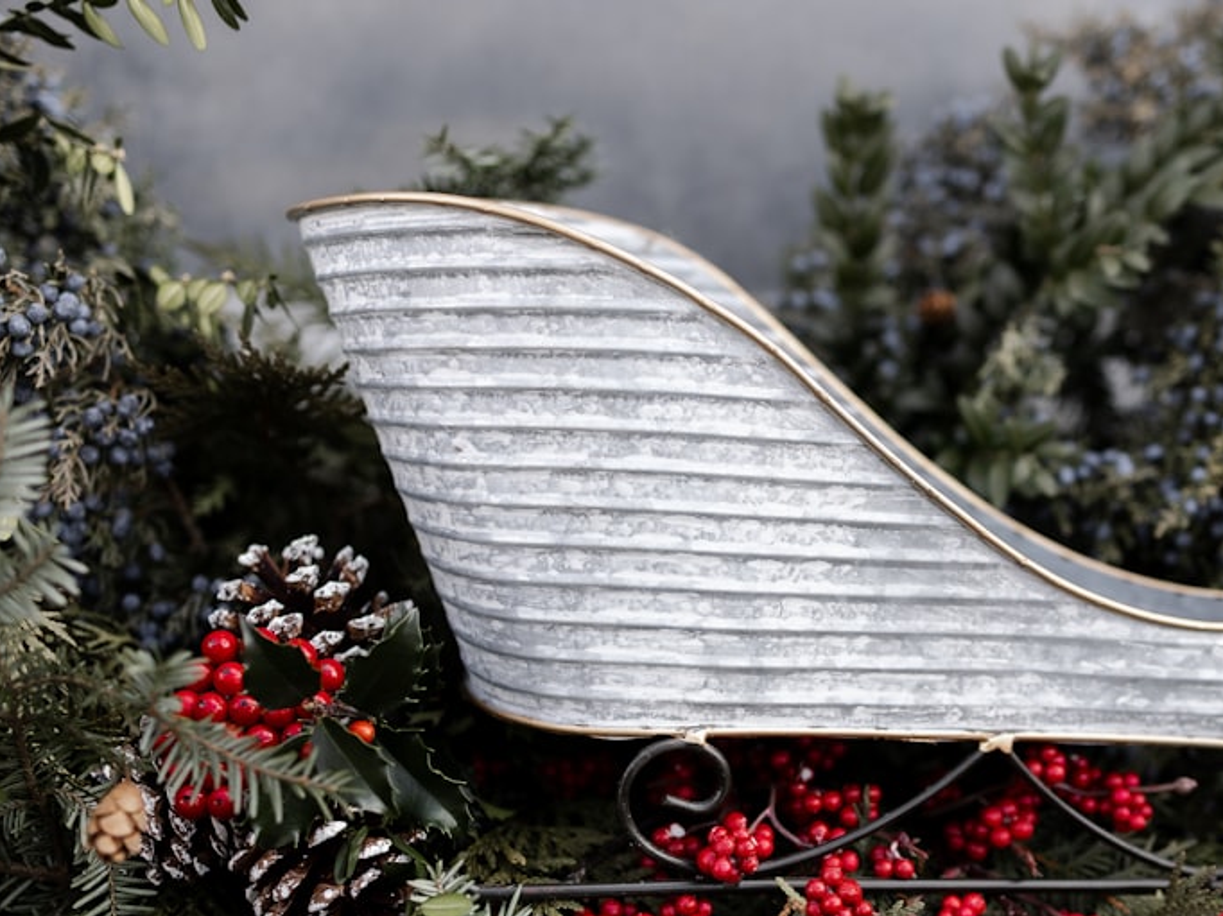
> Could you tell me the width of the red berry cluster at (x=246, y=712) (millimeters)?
55 mm
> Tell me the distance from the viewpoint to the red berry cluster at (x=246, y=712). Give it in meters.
0.479 m
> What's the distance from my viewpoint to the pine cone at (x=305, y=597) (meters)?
0.526 m
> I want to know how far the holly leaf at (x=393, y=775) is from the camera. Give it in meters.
0.481 m
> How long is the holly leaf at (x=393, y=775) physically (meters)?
0.054 m
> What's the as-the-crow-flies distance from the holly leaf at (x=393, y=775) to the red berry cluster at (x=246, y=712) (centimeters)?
4.8 cm
